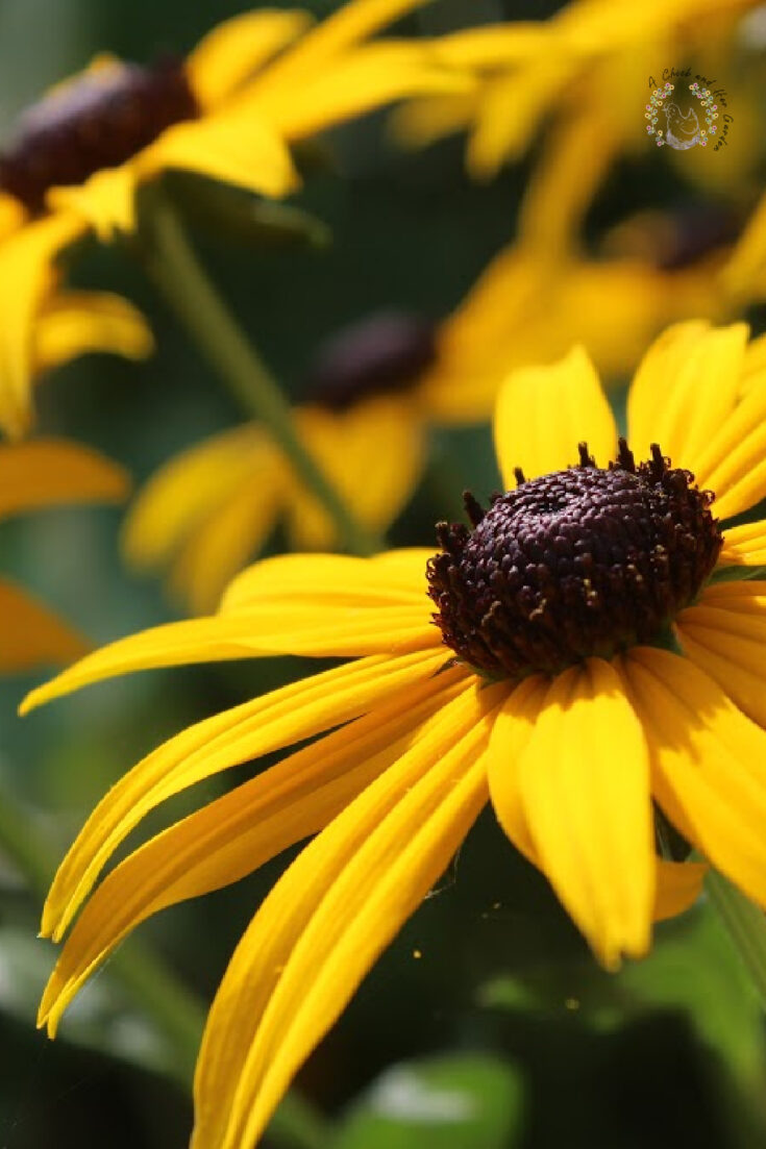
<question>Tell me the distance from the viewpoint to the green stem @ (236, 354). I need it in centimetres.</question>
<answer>23.0 cm.</answer>
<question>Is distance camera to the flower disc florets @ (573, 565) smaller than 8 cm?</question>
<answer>No.</answer>
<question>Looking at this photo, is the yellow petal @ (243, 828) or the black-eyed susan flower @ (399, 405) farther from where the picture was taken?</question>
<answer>The black-eyed susan flower.</answer>
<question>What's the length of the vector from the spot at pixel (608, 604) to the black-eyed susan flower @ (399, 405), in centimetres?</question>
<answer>13.7 cm.</answer>
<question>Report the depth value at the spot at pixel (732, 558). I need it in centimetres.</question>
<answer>18.1 cm.</answer>
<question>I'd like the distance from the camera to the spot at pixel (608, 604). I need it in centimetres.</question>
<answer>17.6 cm.</answer>
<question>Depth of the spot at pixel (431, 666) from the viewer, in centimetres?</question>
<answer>18.2 cm.</answer>
